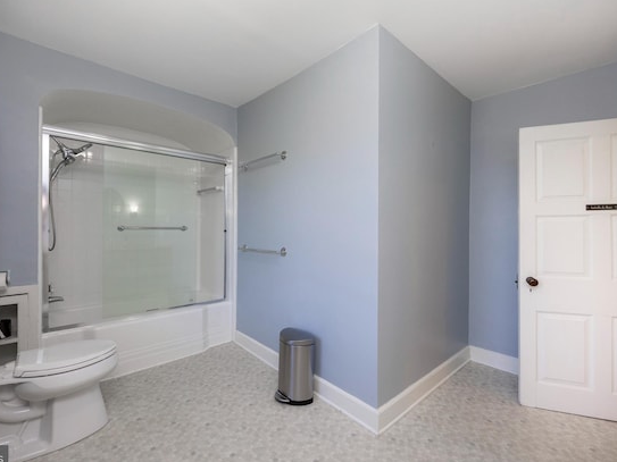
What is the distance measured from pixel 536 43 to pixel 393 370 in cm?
219

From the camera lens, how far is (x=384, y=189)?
1.77m

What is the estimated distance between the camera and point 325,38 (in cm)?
181

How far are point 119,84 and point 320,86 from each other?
5.00 ft

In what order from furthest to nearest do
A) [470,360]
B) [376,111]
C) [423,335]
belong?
[470,360] > [423,335] > [376,111]

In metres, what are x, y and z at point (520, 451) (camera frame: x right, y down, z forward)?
(1.09, 1.14, 1.62)

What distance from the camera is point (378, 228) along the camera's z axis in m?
1.73

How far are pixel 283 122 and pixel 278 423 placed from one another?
2083 mm

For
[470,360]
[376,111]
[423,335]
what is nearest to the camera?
[376,111]

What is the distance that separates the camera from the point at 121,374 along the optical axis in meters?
2.22

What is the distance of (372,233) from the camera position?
175 centimetres

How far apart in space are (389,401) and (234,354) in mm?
1419

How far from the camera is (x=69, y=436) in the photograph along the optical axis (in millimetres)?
1514

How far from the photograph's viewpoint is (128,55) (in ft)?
6.45

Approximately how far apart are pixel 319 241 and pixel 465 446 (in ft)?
4.51

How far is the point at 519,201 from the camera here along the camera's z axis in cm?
210

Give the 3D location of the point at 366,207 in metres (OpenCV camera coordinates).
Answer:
(0.33, -0.14, 1.77)

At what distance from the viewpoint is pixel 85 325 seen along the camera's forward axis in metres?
2.16

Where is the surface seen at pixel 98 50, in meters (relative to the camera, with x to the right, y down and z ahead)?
(-1.41, -1.21, 1.91)

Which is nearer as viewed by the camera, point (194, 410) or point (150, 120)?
point (194, 410)

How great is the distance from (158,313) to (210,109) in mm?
1885

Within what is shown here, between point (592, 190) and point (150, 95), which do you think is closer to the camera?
point (592, 190)
